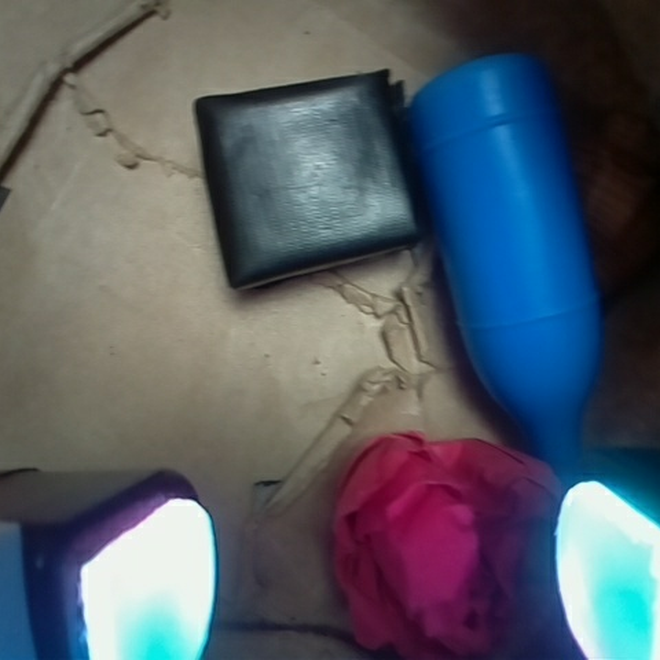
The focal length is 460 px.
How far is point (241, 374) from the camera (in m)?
0.155
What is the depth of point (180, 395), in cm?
15.0
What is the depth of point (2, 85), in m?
0.134
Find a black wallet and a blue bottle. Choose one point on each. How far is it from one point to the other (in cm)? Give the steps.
Black wallet: pixel (307, 172), depth ≈ 13.4 cm
Blue bottle: pixel (487, 129), depth ≈ 12.4 cm
Gap across the image ≈ 5.2 cm
Depth gap = 13.4 − 12.4 = 1.0 cm
Total distance = √(gap across the image² + depth gap²) = √(5.2² + 1.0²) = 5.3 cm
